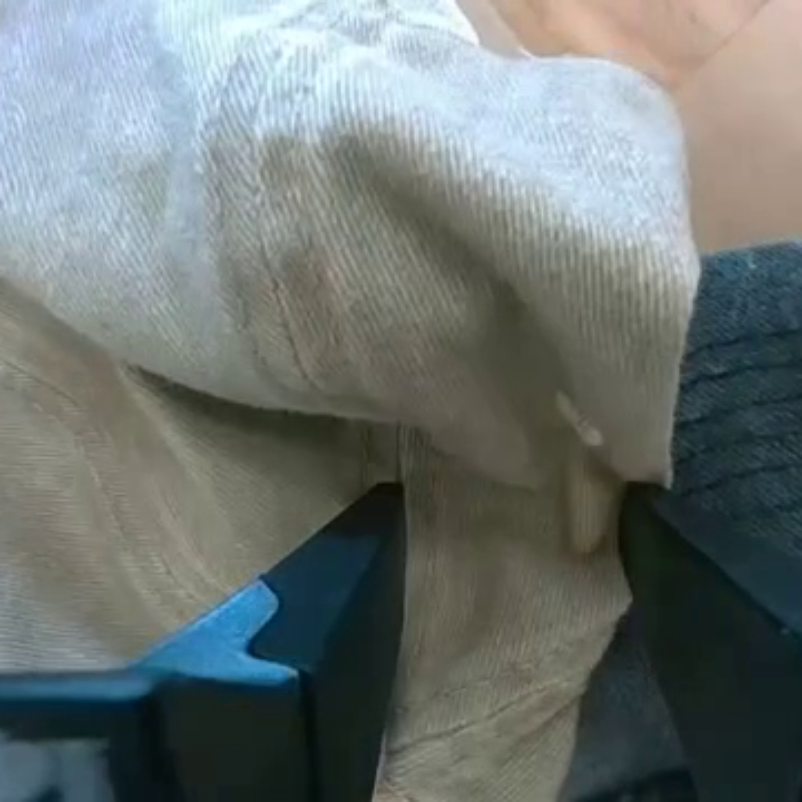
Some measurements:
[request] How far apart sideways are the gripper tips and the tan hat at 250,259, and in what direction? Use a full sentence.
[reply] The TCP must translate sideways to align with the tan hat at 250,259, by 37 millimetres left.
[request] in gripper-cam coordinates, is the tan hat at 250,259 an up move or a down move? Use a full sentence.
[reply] Judging by the wrist camera, the tool tip reaches alignment with the tan hat at 250,259 by moving up.
